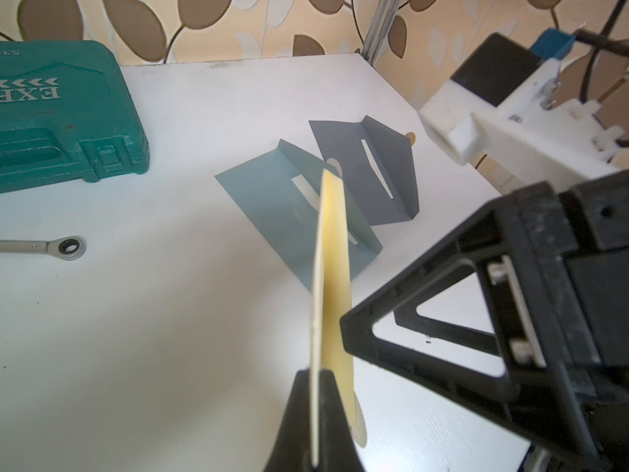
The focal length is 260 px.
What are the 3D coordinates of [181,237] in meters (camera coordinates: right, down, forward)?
(-0.149, 0.002, 0.297)

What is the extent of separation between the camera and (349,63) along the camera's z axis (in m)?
0.628

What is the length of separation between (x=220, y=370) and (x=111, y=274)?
0.139m

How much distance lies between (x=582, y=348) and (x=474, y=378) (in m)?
0.033

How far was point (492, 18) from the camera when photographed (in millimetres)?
498

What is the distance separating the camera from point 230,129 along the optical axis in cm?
40.8

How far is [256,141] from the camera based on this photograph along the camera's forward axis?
16.12 inches

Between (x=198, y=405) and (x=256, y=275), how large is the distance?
122 mm

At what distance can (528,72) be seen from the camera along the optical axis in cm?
12.1

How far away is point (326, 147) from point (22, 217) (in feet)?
1.251

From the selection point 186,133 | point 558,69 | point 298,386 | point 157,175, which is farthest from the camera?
point 186,133

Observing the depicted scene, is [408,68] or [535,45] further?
[408,68]

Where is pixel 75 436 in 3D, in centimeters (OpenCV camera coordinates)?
(-17.9, 14.1, 19.8)

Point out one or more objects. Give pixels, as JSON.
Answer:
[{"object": "envelope", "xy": [331, 262]}]

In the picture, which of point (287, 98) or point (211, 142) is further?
point (287, 98)

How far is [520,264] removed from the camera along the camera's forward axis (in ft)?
0.259

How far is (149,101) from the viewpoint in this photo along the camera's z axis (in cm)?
39.5

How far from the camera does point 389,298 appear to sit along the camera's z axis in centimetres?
11.9
